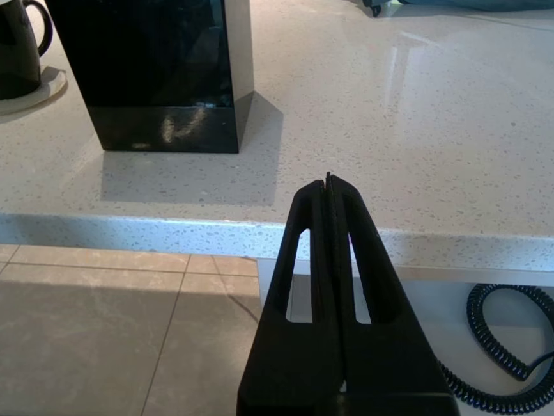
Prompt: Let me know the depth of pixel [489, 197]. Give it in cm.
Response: 33.0

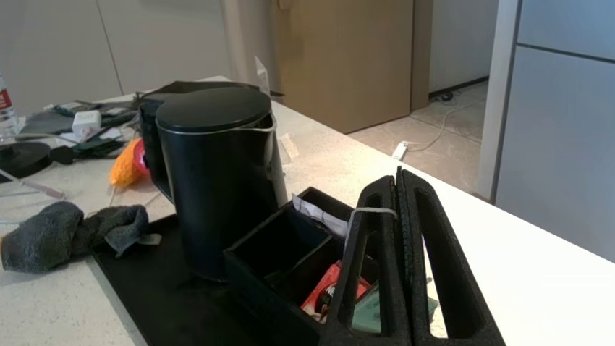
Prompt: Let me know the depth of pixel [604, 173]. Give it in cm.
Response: 141.3

